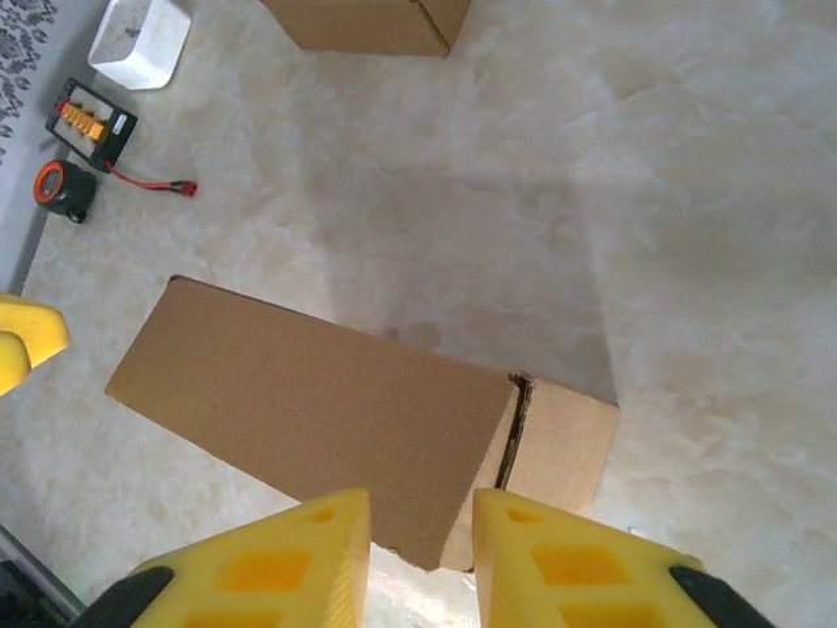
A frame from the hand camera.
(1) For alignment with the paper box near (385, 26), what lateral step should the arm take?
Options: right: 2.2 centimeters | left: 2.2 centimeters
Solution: left: 2.2 centimeters
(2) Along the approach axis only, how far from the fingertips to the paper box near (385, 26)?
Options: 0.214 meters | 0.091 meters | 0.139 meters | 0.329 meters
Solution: 0.329 meters
